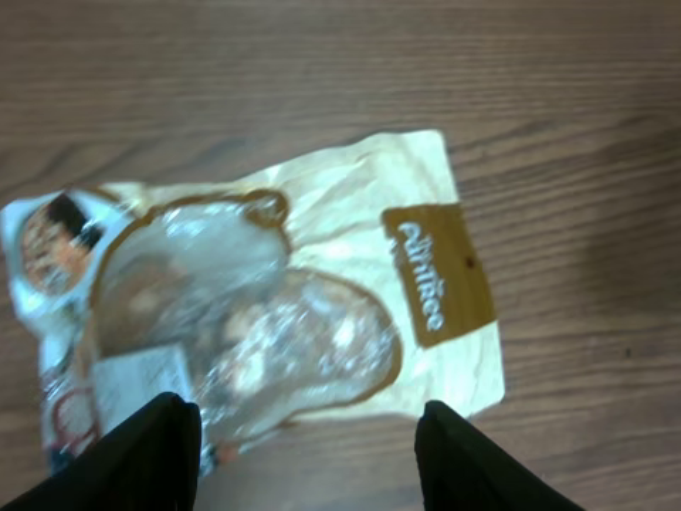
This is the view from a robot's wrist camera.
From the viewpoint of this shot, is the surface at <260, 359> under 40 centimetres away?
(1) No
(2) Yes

2

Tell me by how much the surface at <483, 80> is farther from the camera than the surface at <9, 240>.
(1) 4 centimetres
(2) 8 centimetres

2

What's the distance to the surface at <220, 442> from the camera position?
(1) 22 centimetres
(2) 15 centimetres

1

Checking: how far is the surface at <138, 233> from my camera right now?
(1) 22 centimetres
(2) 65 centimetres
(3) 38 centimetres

1

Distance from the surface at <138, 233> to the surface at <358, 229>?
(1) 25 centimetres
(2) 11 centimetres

2

